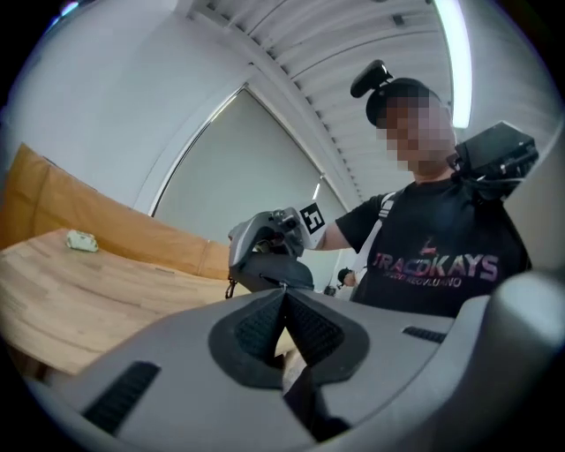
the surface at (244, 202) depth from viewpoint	129.3 cm
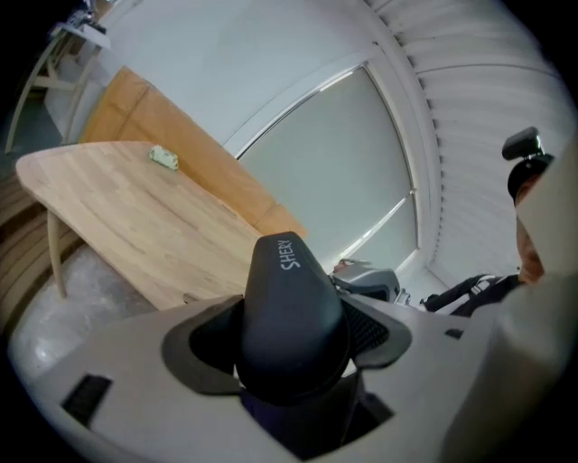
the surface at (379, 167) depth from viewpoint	132.4 cm
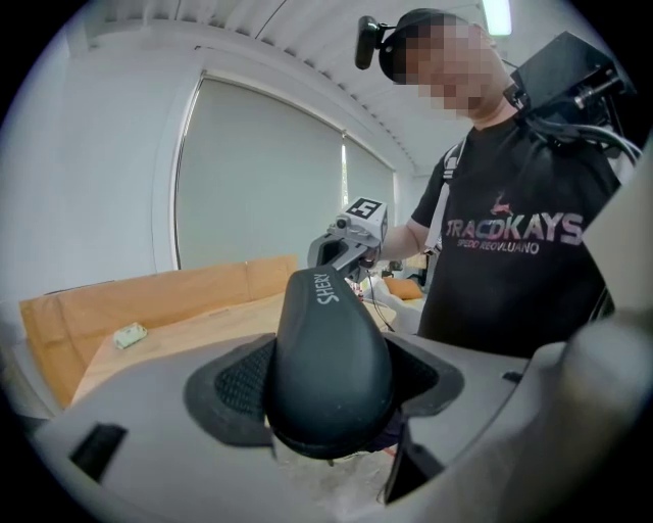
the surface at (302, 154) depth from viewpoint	139.7 cm
